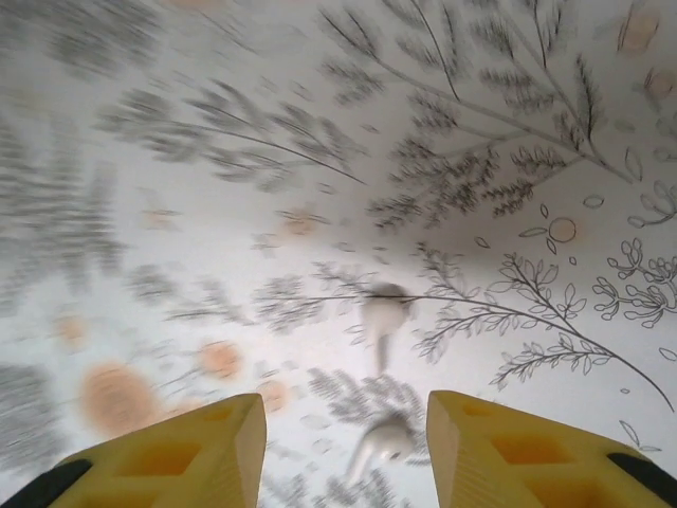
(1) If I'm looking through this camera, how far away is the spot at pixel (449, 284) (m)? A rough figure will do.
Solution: 0.16m
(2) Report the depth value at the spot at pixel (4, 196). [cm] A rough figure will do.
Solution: 18cm
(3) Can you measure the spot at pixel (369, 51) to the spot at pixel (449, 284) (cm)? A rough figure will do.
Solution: 9cm
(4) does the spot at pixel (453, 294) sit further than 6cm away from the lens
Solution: yes
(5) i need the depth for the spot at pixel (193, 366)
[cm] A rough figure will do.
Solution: 18cm
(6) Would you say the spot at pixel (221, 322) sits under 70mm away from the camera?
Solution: no
